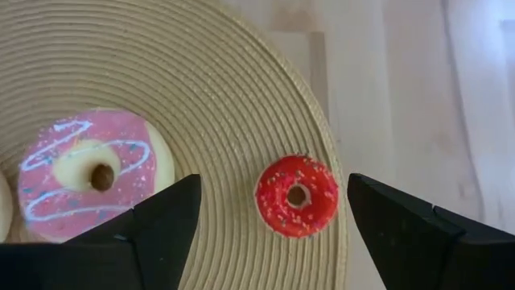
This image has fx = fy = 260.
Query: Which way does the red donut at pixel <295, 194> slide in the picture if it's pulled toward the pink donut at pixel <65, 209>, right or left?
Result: Left
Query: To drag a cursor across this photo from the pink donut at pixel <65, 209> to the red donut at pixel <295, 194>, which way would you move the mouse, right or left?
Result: Right
